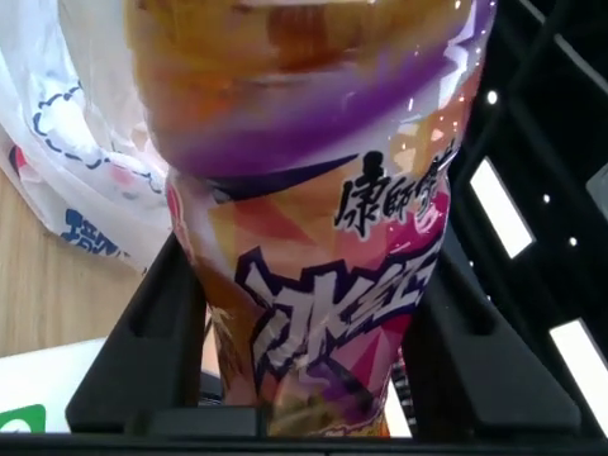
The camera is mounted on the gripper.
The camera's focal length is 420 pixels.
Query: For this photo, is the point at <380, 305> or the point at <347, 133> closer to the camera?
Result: the point at <347, 133>
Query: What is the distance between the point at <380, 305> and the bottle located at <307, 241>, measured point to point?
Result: approximately 2.2 cm
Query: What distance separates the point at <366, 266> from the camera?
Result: approximately 7.5 cm
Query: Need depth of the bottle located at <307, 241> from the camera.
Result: approximately 7.1 cm
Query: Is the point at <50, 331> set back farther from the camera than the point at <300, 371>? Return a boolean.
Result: true
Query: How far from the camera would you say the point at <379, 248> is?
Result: approximately 7.4 cm
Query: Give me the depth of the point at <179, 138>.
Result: approximately 6.5 cm
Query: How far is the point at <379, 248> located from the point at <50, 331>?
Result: approximately 17.1 cm
